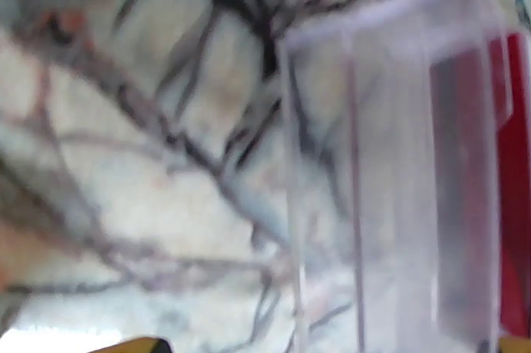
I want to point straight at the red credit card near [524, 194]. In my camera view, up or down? up
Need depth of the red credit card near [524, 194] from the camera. approximately 10.4cm
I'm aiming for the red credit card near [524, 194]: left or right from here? right
